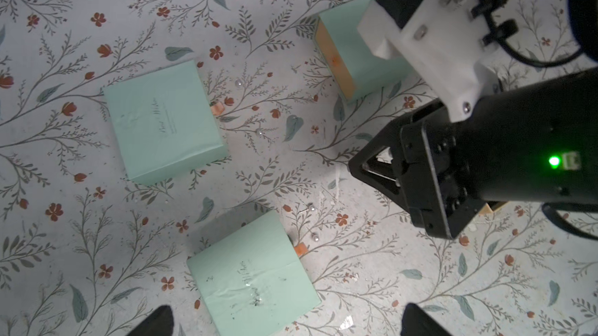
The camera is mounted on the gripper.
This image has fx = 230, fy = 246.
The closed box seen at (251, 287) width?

My estimate is 9.0 cm.

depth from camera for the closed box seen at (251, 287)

The depth is 20.7 cm.

